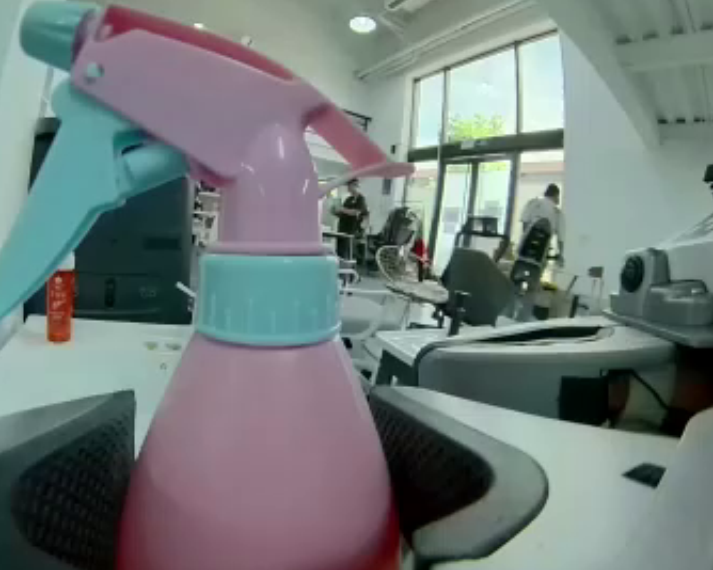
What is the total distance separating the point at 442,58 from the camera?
5481mm

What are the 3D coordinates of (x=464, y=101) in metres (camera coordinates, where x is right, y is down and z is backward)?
(2.226, -3.384, -5.770)

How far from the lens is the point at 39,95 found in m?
0.43

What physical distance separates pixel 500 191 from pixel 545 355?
621.3cm

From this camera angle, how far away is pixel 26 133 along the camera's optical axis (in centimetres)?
41.6

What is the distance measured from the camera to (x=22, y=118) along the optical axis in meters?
0.38

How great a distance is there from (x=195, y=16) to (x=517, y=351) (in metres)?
6.84

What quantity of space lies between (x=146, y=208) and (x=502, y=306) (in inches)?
66.01

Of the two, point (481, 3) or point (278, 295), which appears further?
point (481, 3)

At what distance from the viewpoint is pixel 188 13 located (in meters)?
4.02

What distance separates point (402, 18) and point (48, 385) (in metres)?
7.57

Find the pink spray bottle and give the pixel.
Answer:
[261,408]

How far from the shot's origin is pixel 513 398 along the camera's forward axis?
12.7cm

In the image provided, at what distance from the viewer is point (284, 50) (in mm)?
5408

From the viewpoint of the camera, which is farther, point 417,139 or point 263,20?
point 417,139

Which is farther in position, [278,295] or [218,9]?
[218,9]

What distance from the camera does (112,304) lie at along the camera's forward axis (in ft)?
2.50

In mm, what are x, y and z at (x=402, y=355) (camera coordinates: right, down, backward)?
(147, 220, -1050)
